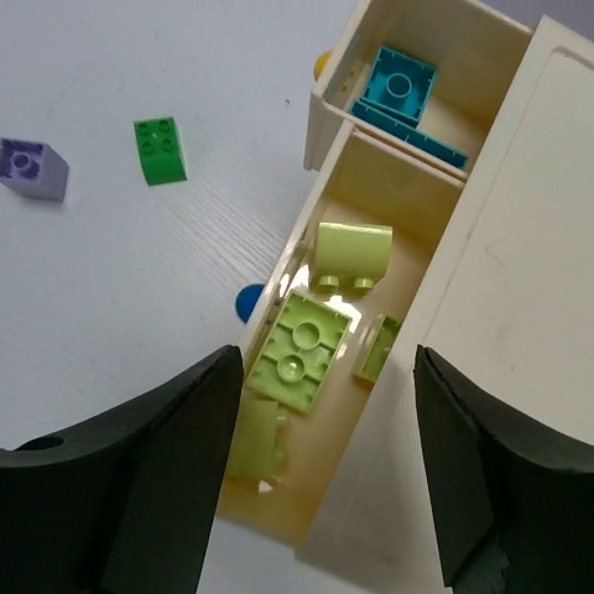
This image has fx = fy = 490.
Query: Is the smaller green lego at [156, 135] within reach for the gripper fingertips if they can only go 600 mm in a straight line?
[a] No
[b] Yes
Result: [b]
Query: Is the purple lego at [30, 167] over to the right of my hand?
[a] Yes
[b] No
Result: [b]
